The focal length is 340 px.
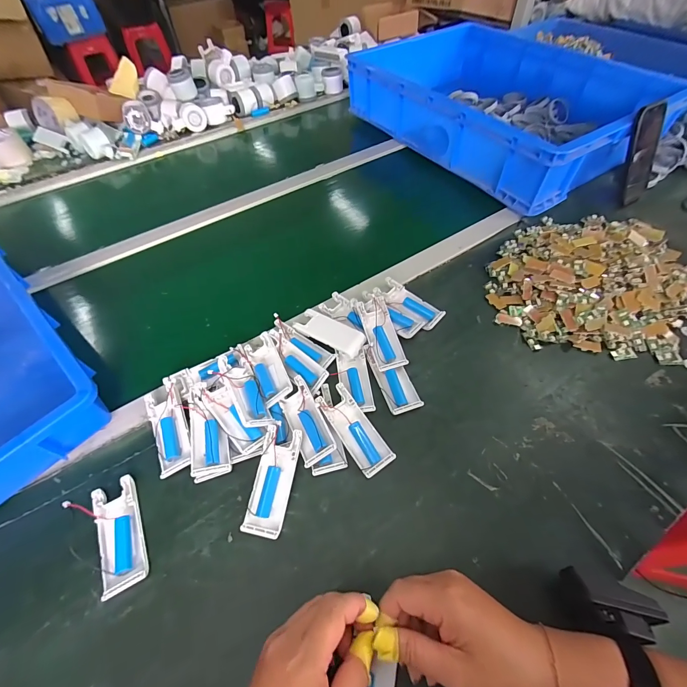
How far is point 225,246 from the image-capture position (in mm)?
602

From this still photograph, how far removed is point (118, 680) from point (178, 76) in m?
1.12

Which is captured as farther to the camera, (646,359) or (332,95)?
(332,95)

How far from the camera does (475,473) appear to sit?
1.189 feet

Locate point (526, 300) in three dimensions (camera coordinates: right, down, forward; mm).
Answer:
(266, -62, 487)

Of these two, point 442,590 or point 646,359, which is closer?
point 442,590

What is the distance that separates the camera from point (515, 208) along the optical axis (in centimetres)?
60.0

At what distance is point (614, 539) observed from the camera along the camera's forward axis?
31.9cm

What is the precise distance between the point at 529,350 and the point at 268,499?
37.4 centimetres

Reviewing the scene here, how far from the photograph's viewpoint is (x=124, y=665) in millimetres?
286

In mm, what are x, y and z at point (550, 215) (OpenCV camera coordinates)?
(368, -228, 597)

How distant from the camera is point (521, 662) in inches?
9.14

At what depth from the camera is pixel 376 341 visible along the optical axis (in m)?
0.44

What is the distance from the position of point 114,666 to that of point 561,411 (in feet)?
1.67

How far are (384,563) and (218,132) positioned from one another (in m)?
0.98

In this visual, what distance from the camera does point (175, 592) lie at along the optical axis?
0.31 m

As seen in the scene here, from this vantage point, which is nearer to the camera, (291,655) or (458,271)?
(291,655)

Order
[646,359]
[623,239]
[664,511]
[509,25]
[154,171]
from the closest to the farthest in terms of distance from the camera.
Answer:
[664,511] → [646,359] → [623,239] → [154,171] → [509,25]

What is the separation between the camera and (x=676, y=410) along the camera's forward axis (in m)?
0.39

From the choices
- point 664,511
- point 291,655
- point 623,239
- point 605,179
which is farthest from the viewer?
point 605,179

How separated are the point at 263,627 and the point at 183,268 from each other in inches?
20.21

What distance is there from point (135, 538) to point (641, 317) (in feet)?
2.17

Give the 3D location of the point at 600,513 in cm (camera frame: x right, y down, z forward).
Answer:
(25.6, 17.0, 33.3)
